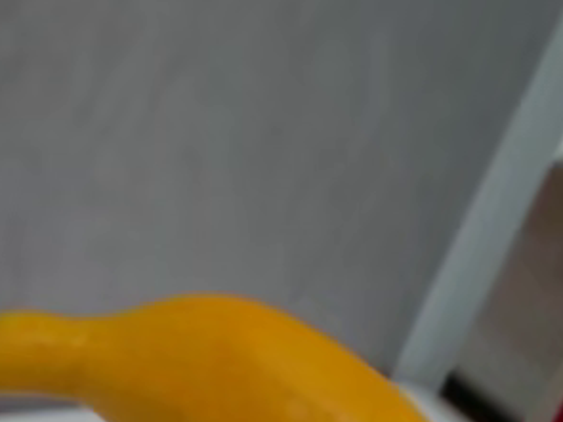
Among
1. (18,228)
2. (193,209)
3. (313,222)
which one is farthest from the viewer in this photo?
(313,222)

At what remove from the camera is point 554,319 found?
2.37 meters

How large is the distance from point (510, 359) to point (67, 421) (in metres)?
1.82

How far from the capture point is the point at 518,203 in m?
0.85

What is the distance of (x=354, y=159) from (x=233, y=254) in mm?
96

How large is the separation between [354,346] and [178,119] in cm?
27.3

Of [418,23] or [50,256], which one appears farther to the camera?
[418,23]

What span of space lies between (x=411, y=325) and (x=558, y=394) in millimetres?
996

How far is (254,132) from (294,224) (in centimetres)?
8.4

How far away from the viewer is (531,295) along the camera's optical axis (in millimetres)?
2307

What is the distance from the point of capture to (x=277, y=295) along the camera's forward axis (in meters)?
0.74

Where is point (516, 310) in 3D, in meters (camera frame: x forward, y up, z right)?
(2.310, -0.187, 0.441)

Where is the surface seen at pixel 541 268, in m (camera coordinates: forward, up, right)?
(2.277, -0.105, 0.481)

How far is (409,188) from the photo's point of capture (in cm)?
76.9

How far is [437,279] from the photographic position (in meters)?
0.84

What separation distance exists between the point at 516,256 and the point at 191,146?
166.5cm

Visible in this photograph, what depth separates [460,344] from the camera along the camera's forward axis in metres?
0.89

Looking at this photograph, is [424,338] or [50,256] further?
[424,338]

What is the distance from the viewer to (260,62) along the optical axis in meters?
0.63

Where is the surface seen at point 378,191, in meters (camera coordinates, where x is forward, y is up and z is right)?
(0.750, 0.012, 0.061)

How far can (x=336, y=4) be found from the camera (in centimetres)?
64.2

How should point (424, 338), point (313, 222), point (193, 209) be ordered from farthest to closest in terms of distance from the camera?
1. point (424, 338)
2. point (313, 222)
3. point (193, 209)
